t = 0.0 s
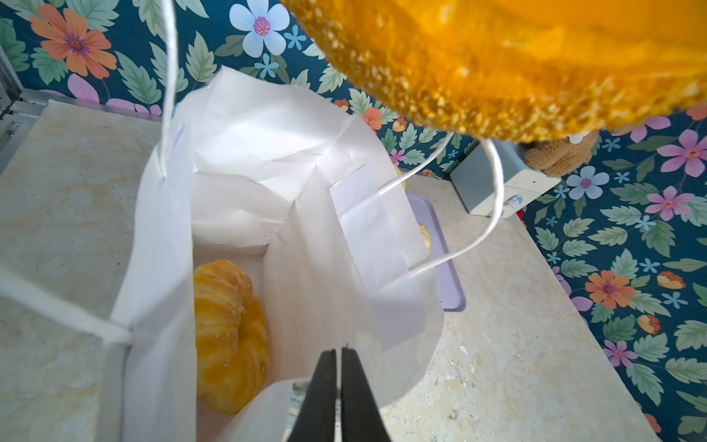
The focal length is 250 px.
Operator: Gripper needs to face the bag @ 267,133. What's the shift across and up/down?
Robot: 5.2 cm to the left; 6.2 cm up.
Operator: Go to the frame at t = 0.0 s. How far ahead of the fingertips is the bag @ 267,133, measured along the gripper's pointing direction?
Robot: 11.9 cm.
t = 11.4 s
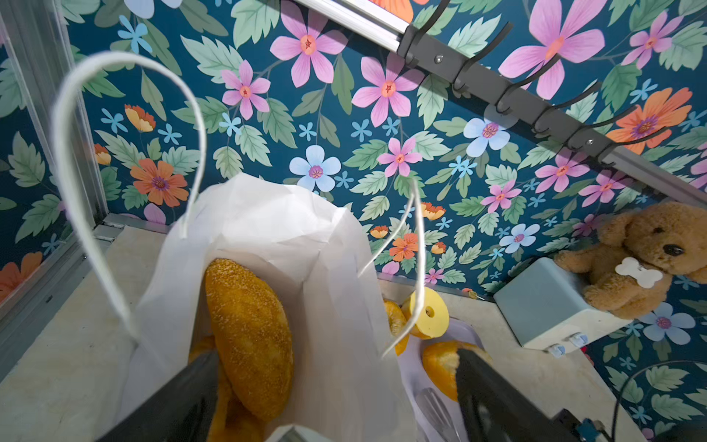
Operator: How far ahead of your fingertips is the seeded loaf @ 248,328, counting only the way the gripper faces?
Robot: 6.3 cm.
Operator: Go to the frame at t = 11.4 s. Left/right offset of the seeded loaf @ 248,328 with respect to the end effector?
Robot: 6.7 cm to the left.
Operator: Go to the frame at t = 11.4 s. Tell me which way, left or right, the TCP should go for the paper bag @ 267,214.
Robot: Left.
